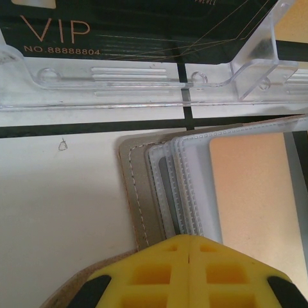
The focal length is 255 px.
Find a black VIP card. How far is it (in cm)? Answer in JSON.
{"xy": [142, 26], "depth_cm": 8.8}
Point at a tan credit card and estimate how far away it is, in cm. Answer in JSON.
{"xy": [250, 186], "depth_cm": 10.1}
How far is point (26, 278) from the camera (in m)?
0.081
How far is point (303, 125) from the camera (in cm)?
11.8
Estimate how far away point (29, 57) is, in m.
0.089
